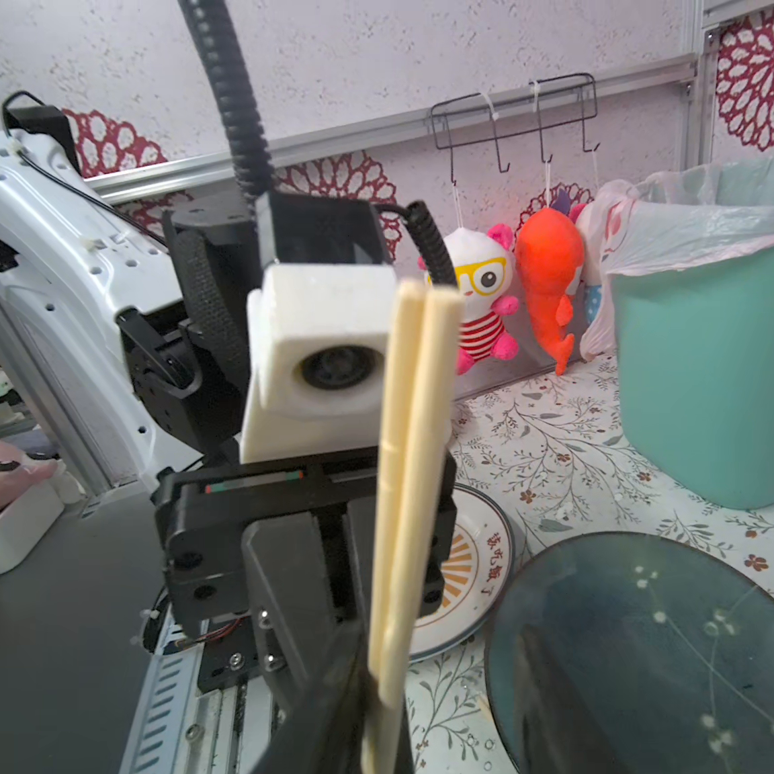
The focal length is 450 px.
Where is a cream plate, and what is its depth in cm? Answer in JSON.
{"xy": [477, 566], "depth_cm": 42.0}
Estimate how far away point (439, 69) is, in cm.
60.6
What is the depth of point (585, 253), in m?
0.66
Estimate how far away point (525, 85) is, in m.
0.62
